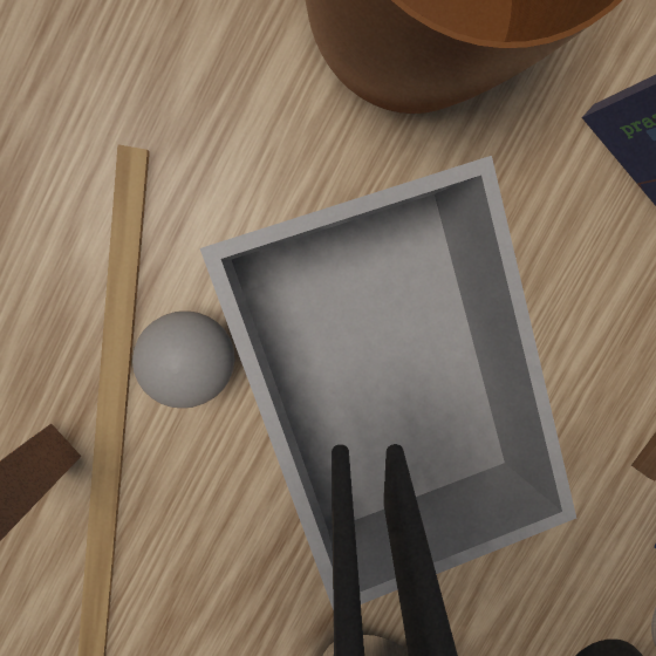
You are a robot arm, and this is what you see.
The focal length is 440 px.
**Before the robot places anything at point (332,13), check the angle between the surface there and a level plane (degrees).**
86 degrees

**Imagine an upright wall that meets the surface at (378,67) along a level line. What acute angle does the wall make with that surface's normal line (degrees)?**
86 degrees

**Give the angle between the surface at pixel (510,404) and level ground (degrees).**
90 degrees

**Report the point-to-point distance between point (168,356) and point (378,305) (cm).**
9.5 cm

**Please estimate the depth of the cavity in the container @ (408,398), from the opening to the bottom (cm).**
4.5 cm

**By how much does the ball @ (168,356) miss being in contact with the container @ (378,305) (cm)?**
0.5 cm

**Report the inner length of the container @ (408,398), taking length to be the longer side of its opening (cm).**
13.9 cm

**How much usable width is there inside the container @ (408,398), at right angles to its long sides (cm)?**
9.6 cm

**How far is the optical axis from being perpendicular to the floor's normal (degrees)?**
78 degrees

